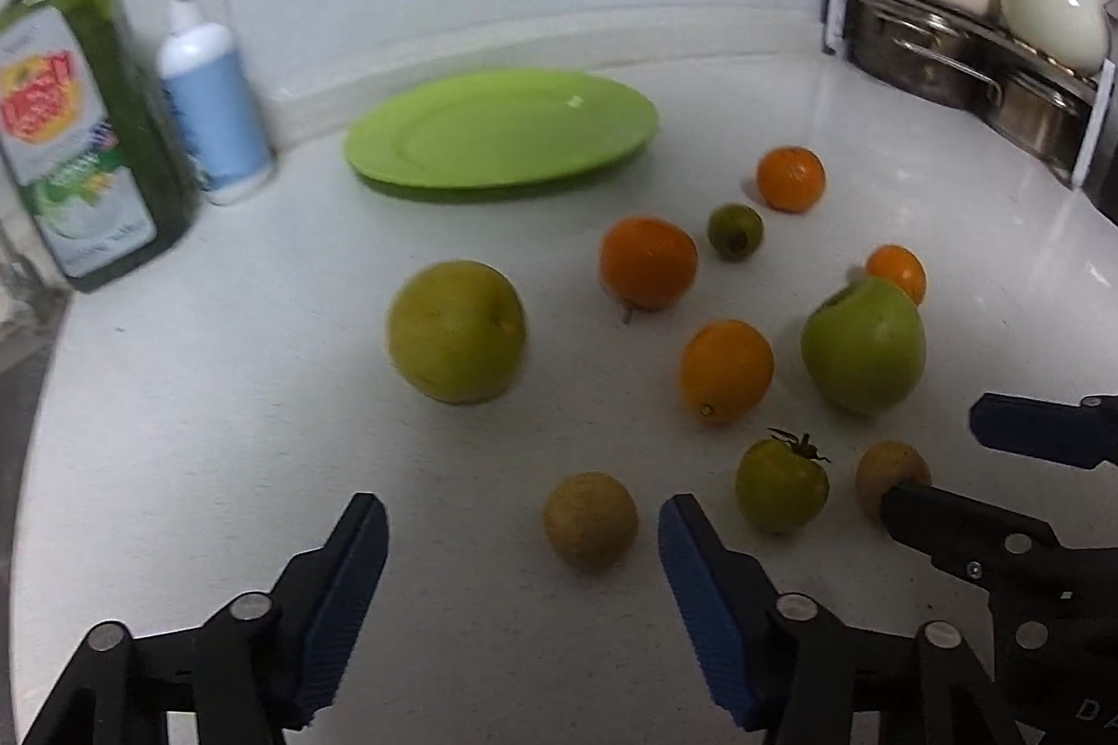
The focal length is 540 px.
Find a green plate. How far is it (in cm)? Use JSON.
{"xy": [496, 126], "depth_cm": 36.2}
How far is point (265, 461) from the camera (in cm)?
18.3
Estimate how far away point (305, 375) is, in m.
0.211
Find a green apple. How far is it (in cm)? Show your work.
Location: (458, 315)
Edge pixels: (456, 261), (456, 403)
Size in the image = 403 - 261 = 142 px
True size ≈ 4.8 cm
Depth = focal length * true size / size in the image = 540 * 4.8 / 142 = 18.3 cm
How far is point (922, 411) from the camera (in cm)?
17.2
